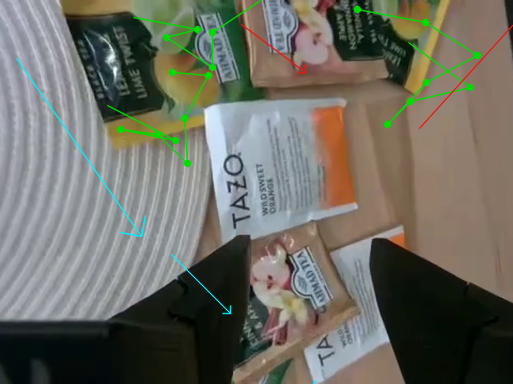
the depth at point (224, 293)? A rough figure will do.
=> 0.07 m
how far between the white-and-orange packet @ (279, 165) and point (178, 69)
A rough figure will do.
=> 0.07 m
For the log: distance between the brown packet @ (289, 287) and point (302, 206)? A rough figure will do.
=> 0.04 m
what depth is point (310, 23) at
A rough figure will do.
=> 0.18 m
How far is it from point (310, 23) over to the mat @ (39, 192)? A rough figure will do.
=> 0.15 m
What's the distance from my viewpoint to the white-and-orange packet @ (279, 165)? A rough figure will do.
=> 0.18 m
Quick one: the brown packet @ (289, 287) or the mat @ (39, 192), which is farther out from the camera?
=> the brown packet
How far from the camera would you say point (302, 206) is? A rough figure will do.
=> 0.19 m
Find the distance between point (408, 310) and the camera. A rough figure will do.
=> 0.08 m
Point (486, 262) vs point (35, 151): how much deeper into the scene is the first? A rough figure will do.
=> 0.08 m
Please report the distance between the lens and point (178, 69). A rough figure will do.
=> 0.16 m
